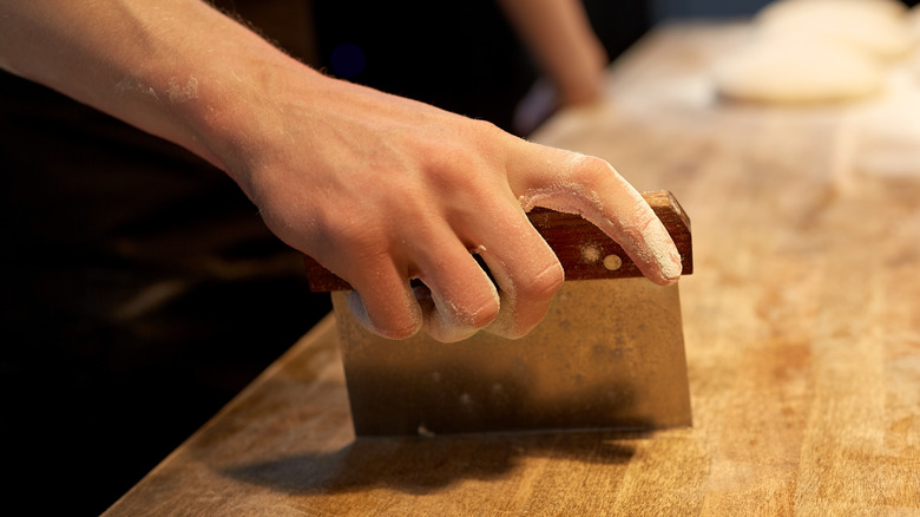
does the bench scraper sit closer to the lens than the flattened dough ball at pixel (796, 72) does
True or false?
=> true
does pixel (115, 185) sit closer to the lens than pixel (361, 185) does
True or false?
=> false
does the wooden handle at pixel (570, 247) sit closer to the lens than pixel (76, 162) does
True or false?
=> true
From the camera's point of view, is pixel (649, 210) more than 40 centimetres away? True or false?
=> true
